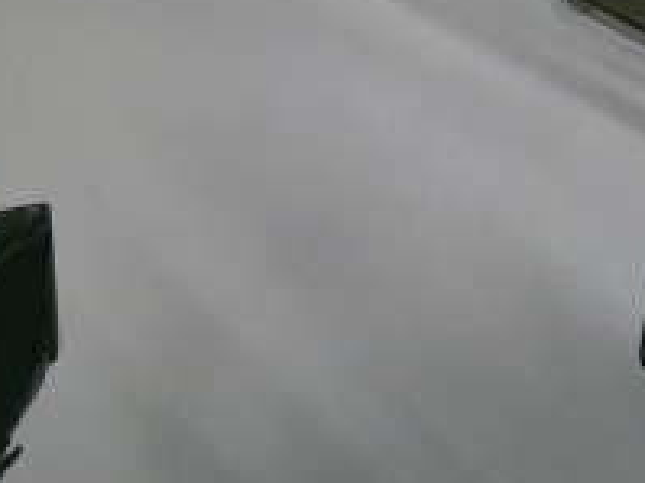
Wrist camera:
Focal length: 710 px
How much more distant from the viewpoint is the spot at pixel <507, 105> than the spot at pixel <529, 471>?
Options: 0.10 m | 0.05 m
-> 0.05 m
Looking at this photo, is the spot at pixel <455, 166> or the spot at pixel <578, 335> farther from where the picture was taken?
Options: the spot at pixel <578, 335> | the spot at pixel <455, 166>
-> the spot at pixel <455, 166>
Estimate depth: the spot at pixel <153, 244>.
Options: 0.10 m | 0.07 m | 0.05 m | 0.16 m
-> 0.16 m
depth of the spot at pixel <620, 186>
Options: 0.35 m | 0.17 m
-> 0.17 m
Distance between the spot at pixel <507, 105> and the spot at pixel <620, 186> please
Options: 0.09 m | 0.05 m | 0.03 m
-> 0.03 m
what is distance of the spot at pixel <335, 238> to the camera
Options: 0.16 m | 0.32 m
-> 0.16 m
